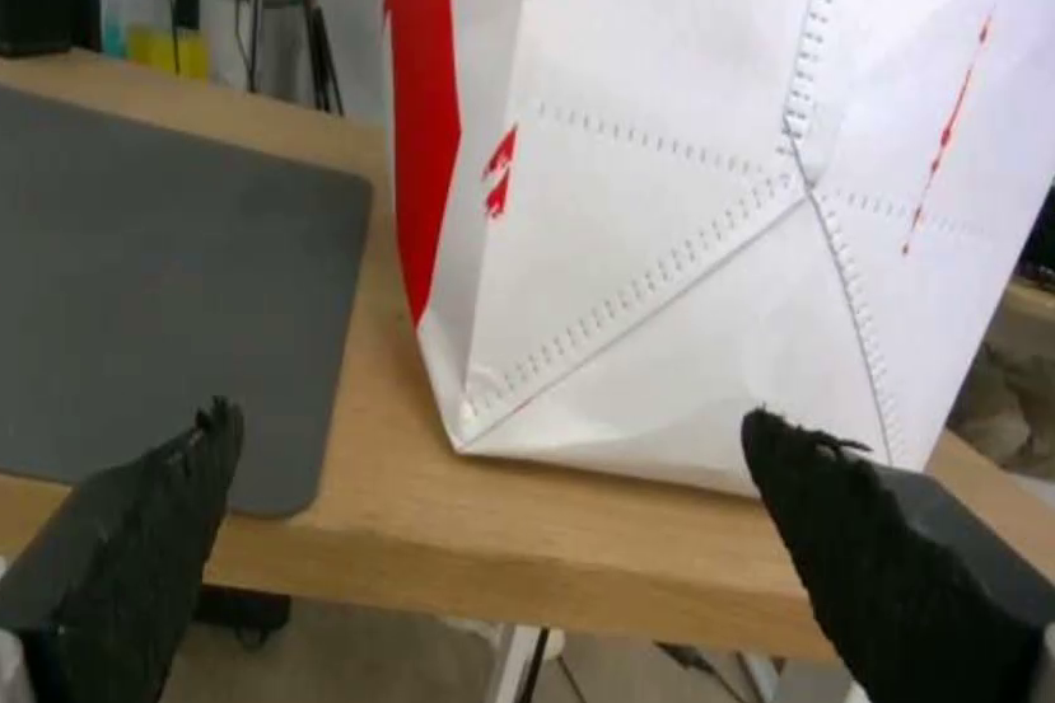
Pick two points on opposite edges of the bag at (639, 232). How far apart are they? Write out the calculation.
Actual span ~ 22.6 cm
Edge pixels: (397, 232), (1028, 232)
Span in pixels = 1028 - 397 = 631 px
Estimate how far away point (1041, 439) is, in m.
1.586
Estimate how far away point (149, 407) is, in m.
0.219
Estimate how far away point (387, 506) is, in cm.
19.8
